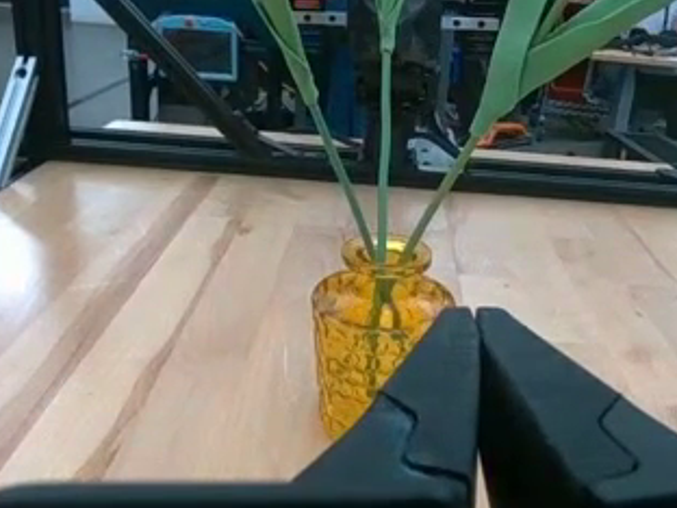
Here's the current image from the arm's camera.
measured depth of the surface at (330, 35):
58.1 centimeters.
distance camera to the surface at (192, 454):
36.0 centimeters.
camera range to the surface at (152, 231):
60.8 centimeters.
depth reading for the surface at (322, 307):
35.1 centimeters.
the surface at (165, 357) depth estimate:
43.8 centimeters.
the surface at (192, 20) distance from lens:
265.1 centimeters.
